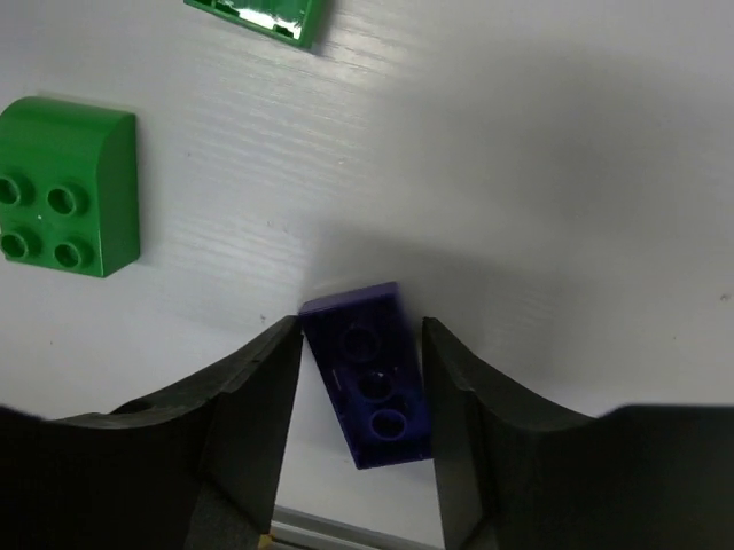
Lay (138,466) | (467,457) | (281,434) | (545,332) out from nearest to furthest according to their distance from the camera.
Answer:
1. (138,466)
2. (467,457)
3. (281,434)
4. (545,332)

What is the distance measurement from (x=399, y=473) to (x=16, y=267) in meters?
0.16

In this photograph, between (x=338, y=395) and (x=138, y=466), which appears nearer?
(x=138, y=466)

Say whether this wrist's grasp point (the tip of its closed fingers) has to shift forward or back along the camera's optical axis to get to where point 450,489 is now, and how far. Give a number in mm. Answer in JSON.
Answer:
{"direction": "back", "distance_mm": 56}

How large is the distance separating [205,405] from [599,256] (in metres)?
0.12

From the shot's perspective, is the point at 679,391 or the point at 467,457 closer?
the point at 467,457

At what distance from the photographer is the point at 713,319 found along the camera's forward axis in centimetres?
14.0

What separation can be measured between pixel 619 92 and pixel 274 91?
0.311 feet

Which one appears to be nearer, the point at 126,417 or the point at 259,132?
the point at 126,417

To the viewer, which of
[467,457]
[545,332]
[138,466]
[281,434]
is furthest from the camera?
[545,332]

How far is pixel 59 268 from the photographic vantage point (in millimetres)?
133

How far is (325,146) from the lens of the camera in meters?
0.13

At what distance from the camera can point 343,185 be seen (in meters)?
0.14

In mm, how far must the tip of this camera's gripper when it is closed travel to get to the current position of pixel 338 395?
23

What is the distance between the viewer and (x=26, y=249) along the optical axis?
0.419ft

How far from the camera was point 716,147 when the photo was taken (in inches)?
4.81

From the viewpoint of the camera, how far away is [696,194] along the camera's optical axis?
0.417 feet

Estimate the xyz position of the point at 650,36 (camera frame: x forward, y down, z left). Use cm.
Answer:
(11.4, -6.1, -7.0)

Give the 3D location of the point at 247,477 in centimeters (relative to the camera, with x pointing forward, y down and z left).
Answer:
(9.2, 4.2, 2.7)

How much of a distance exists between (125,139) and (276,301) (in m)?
0.07

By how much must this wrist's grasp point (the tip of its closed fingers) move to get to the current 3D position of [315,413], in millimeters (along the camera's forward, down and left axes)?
(18, 34, 17)

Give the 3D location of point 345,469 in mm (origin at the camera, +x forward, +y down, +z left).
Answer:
(176, 78, 12)

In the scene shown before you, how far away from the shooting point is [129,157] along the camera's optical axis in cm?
13.5

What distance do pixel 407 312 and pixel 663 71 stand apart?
0.322ft

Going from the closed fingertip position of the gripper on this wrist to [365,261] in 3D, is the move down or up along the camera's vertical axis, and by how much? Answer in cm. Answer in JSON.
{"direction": "up", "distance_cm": 2.2}

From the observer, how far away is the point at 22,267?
0.514ft

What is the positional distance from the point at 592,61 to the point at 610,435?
0.374ft
